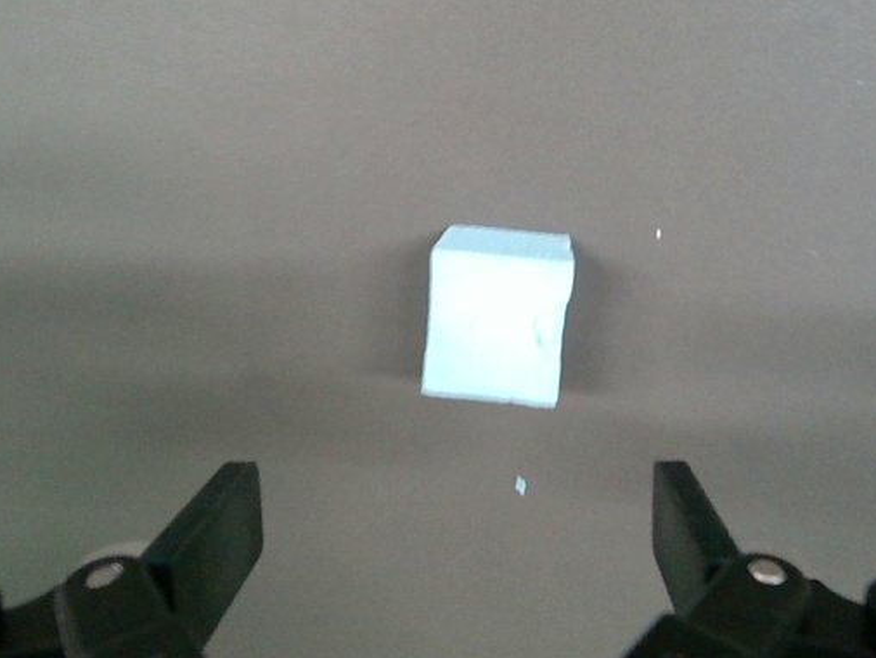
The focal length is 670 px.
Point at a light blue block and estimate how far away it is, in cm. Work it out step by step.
Pixel: (501, 281)
Endpoints: (430, 309), (562, 321)
Span in pixels = √((562 - 430)² + (321 - 309)²) = 133 px
True span ≈ 5.4 cm
Distance from the camera = focal length × true span / span in pixels = 670 × 5.4 / 133 = 27.2 cm
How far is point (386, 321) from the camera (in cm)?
33.4
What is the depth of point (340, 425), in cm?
34.6
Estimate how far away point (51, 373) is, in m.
0.349
